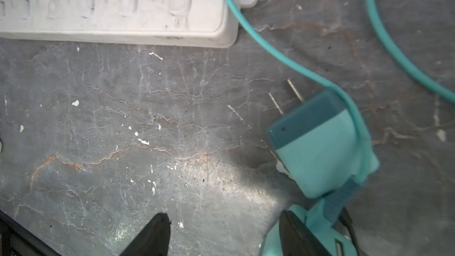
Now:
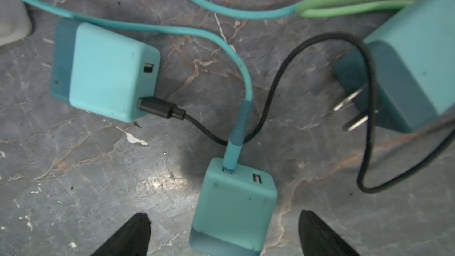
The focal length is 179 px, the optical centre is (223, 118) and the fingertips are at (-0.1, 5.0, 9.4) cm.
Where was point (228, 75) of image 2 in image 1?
[422, 157]
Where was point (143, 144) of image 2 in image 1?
[290, 177]
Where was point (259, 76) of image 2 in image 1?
out of view
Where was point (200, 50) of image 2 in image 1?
[399, 121]
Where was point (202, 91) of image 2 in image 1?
[382, 159]
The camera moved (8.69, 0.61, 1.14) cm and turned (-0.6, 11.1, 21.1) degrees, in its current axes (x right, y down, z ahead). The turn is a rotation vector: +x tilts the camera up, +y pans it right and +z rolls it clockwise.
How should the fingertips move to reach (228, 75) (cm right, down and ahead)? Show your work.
Same point in image 1: (422, 157)
Lens distortion: small
Corrected for the turn = (422, 157) rotated by (0.6, -11.1, -21.1) degrees = (358, 93)
Disparity in x = 358 - 228 = 130 px
Pixels from centre = 358 - 223 = 135 px
Depth = (focal length · move right - pixels from centre · move ahead) / disparity = (179 · 8.69 - 135 · 1.14) / 130 = (1555.51 - 153.9) / 130 = 1401.61 / 130 = 10.8 cm
Right of the camera ≈ 0.3 cm
Down from the camera ≈ -2.4 cm
From the fingertips = (right, down, depth) - fingertips = (0.3, -2.4, 10.8) - (-0.1, 5.0, 9.4) = (0.4, -7.4, 1.4) cm
Would the fingertips close on that exact spot? no
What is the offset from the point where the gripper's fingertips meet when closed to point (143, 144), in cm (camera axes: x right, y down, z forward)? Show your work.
Same point in image 1: (290, 177)
Lens distortion: small
Corrected for the turn = (290, 177) rotated by (0.6, -11.1, -21.1) degrees = (268, 151)
Disparity in x = 268 - 143 = 125 px
Pixels from centre = 268 - 223 = 45 px
Depth = (focal length · move right - pixels from centre · move ahead) / disparity = (179 · 8.69 - 45 · 1.14) / 125 = (1555.51 - 51.3) / 125 = 1504.21 / 125 = 12.0 cm
Right of the camera ≈ -5.4 cm
Down from the camera ≈ 1.6 cm
From the fingertips = (right, down, depth) - fingertips = (-5.4, 1.6, 12.0) - (-0.1, 5.0, 9.4) = (-5.3, -3.4, 2.6) cm
Would the fingertips close on that exact spot? no
